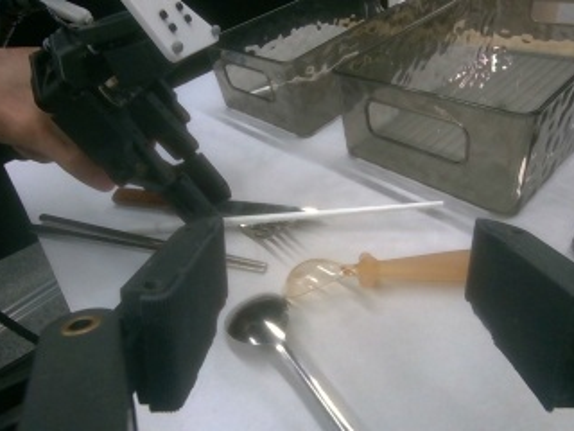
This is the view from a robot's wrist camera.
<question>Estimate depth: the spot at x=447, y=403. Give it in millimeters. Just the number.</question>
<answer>176</answer>
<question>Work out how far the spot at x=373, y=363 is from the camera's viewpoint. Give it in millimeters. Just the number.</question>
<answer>198</answer>
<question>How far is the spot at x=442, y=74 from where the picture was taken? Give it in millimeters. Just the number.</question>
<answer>389</answer>
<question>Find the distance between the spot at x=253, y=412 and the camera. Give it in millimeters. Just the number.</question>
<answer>195</answer>
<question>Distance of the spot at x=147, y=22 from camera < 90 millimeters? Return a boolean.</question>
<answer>false</answer>
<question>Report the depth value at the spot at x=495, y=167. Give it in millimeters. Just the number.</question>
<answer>229</answer>
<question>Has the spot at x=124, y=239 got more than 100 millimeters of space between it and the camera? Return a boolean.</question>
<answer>true</answer>
